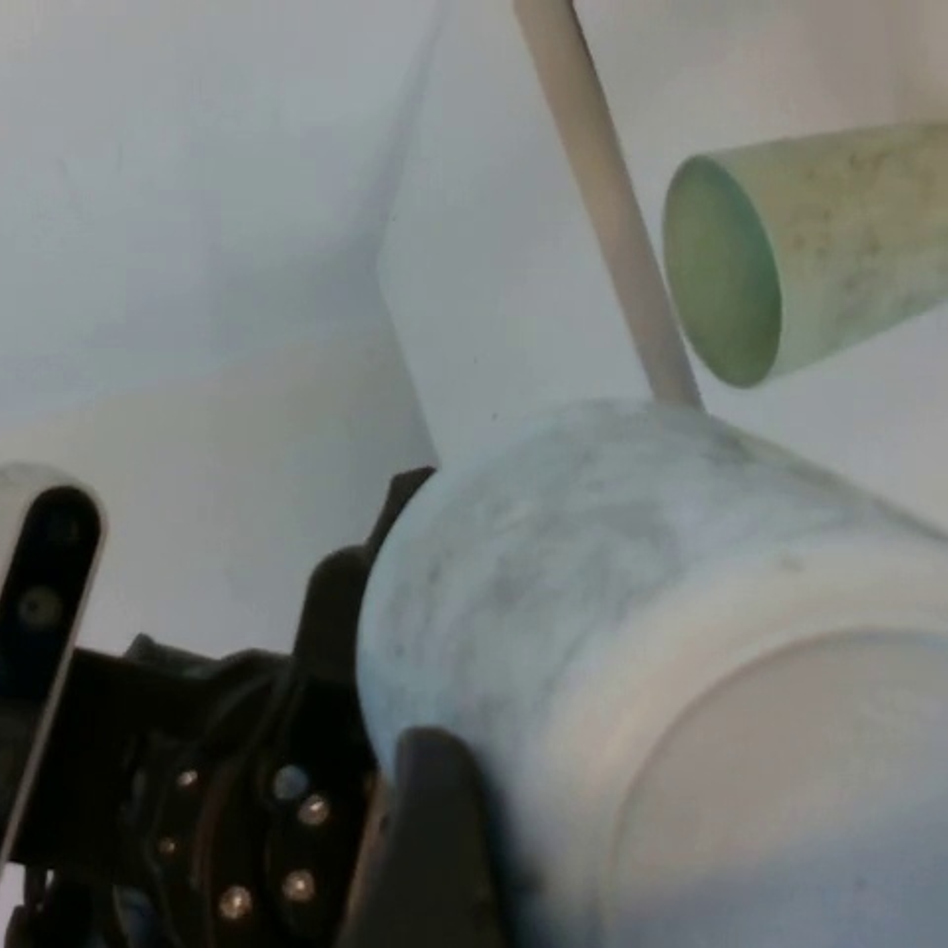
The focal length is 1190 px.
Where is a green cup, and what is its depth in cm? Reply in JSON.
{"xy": [804, 245], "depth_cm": 31.0}
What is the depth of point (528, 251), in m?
0.646
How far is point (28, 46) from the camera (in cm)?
59.1
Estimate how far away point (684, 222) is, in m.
0.362
